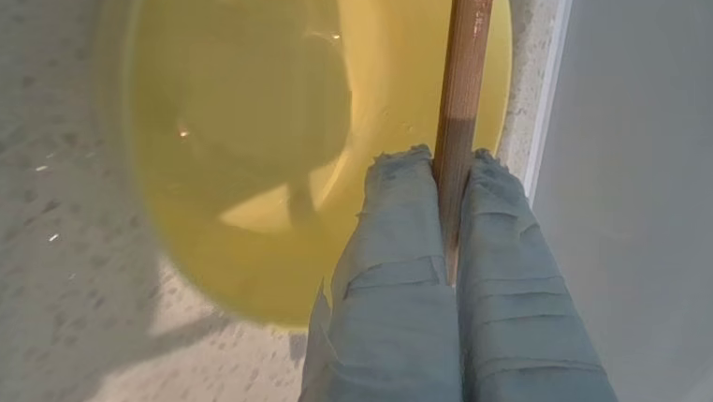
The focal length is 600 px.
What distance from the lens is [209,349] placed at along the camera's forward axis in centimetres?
20.4

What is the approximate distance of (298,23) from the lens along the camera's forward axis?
0.588ft

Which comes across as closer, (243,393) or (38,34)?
(38,34)

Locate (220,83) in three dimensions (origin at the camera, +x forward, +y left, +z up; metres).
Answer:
(0.171, 0.038, 0.033)

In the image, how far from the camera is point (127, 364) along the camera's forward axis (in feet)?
0.608

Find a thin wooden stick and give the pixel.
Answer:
(472, 25)

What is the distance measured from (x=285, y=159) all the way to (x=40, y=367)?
3.53 inches

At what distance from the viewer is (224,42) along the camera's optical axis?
0.169 m

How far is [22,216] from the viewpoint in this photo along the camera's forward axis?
15.6cm

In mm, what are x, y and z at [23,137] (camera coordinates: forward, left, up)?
(151, 81, 16)

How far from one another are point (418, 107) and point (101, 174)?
0.098 metres

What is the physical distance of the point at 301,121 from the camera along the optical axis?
0.620ft

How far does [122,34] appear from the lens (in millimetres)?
154

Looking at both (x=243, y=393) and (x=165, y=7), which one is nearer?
(x=165, y=7)

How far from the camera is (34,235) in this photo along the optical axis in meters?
0.158

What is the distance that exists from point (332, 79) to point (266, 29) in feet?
0.087
